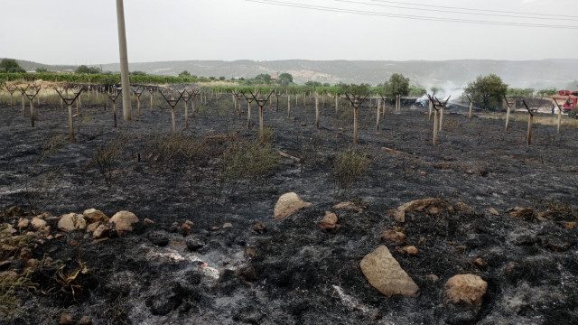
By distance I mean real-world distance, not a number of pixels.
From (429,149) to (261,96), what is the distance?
3222cm

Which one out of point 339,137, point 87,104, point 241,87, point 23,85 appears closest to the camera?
point 339,137

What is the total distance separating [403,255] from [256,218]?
284 cm

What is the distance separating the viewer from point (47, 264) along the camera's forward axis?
441 centimetres

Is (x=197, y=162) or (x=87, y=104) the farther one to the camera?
(x=87, y=104)

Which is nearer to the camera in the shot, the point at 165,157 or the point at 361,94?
the point at 165,157

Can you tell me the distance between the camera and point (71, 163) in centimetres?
1019

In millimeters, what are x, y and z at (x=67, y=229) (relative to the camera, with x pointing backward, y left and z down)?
(-5645, 3349, 1016)

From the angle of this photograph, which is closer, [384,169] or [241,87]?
[384,169]

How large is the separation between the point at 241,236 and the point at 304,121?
55.5 feet

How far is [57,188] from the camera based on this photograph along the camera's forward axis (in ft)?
26.5

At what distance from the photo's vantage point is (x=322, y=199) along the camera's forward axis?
25.8 feet

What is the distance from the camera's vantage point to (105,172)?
364 inches

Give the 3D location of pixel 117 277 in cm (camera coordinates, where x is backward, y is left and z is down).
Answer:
(-464, 212, 143)

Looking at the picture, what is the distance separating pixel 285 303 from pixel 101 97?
120 ft

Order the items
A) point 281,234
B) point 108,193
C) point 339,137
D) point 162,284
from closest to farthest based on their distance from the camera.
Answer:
point 162,284 < point 281,234 < point 108,193 < point 339,137

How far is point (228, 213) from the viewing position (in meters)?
7.10

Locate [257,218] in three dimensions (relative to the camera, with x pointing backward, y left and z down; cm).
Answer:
(-695, 58, 103)

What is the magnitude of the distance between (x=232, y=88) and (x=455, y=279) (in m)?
52.5

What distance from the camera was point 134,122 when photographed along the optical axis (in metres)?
19.6

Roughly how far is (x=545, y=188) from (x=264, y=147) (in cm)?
770

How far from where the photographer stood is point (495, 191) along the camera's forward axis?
860cm

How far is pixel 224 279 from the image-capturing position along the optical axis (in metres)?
4.80
